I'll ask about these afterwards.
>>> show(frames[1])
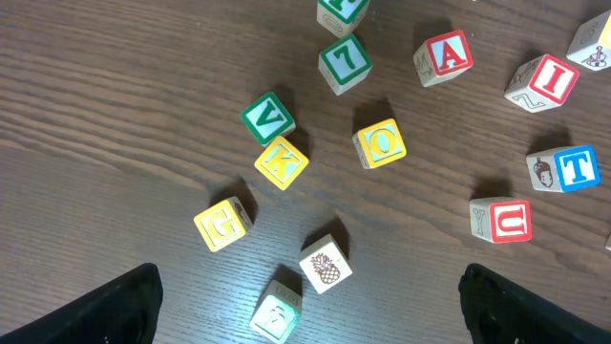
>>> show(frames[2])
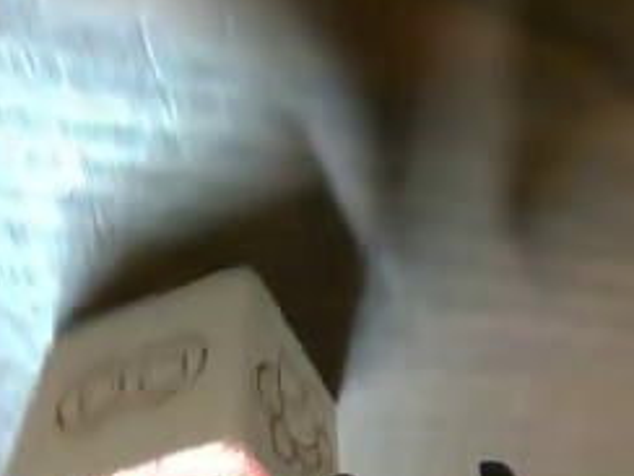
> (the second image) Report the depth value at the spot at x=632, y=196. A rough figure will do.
Its depth is about 106 millimetres.
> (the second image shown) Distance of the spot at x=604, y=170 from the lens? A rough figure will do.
Approximately 104 millimetres.
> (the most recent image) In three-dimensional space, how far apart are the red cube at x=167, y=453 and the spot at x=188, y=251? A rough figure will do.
About 28 millimetres apart.
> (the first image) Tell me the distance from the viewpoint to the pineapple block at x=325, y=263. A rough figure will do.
The camera is 229 millimetres from the pineapple block at x=325, y=263.
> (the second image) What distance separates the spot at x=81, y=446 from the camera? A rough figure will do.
Its depth is about 98 millimetres.
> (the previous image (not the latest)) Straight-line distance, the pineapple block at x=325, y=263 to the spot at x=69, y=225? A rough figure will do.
219 millimetres
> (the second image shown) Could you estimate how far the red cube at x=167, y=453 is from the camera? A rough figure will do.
The camera is 90 millimetres from the red cube at x=167, y=453.
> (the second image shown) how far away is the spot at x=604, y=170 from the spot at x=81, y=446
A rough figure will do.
Approximately 71 millimetres.
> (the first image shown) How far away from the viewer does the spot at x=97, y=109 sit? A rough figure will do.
I'd estimate 261 millimetres.
